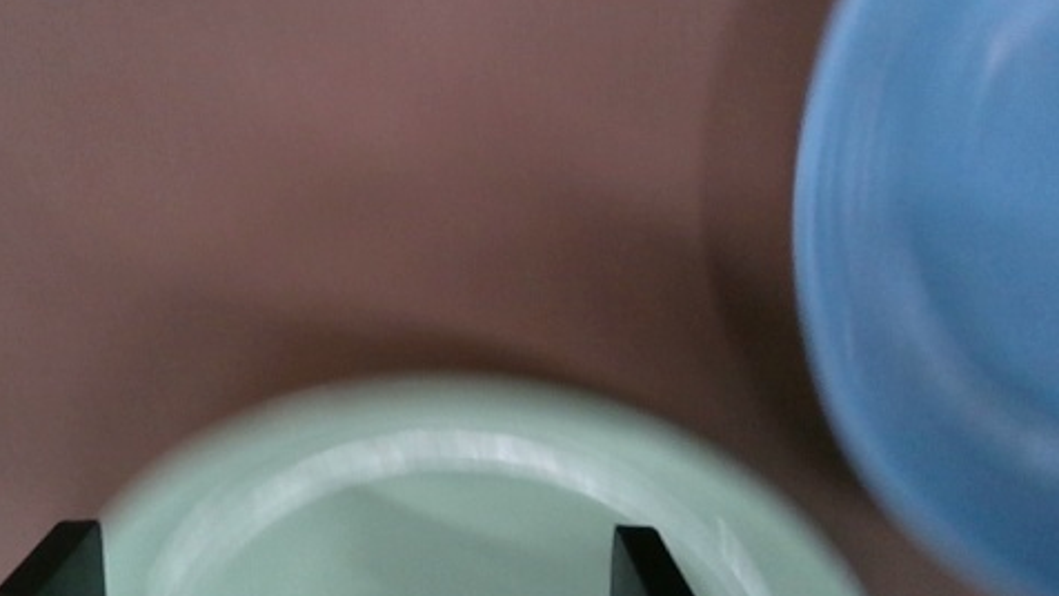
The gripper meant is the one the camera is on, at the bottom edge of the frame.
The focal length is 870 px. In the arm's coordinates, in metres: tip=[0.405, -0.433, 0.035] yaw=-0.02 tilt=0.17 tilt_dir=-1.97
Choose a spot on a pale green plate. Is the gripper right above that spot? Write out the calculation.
Pale green plate: pixel (252, 483)
Where the gripper would land: (377, 478)
Error right in the image ≈ -0.027 m
Error up in the image ≈ 0.003 m
Image right, in the arm's axes = (cos(yaw), sin(yaw)) = (cos(-0.02), sin(-0.02)) = (1.000, -0.020)
Image up, in the arm's axes = (-sin(yaw), cos(yaw)) = (0.020, 1.000)
Move = error right × image right + error up × image up = -0.027 × (1.000, -0.020) + 0.003 × (0.020, 1.000) = (-0.027, 0.004) m
New position = tip + move = (0.405, -0.433) + (-0.027, 0.004) = (0.378, -0.429) m
Distance to move = √((-0.027)² + 0.004²) = 0.027 m
Lined up (within 0.02 m)? 0.027 ≥ 0.02, so no
